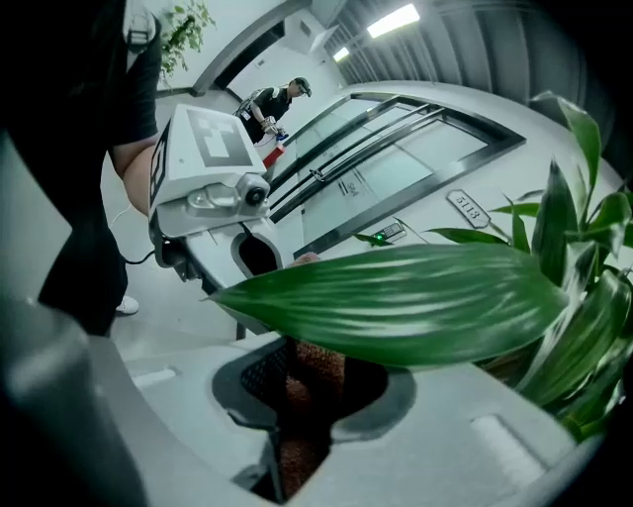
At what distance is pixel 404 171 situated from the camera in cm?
89.3

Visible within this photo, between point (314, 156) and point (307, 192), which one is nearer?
point (307, 192)

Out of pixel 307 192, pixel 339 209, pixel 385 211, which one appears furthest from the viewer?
pixel 307 192

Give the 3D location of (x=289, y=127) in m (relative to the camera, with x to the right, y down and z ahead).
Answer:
(-0.700, -3.038, 2.901)

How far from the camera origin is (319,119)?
107.06 inches

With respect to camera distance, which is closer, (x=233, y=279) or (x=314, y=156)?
(x=233, y=279)

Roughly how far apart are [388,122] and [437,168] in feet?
3.409

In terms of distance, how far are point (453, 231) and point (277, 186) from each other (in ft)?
7.702

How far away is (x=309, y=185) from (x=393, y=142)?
36.31 inches

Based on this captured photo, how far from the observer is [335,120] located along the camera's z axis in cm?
210.4

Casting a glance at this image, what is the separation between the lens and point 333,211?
1.163m

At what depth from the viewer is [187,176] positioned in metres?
0.083

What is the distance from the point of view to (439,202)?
24.34 inches

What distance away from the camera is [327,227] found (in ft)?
3.695

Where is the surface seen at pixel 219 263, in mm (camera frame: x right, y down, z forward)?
(-81, 7, 109)

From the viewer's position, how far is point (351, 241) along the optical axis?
888 millimetres

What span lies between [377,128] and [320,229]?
1.361 metres
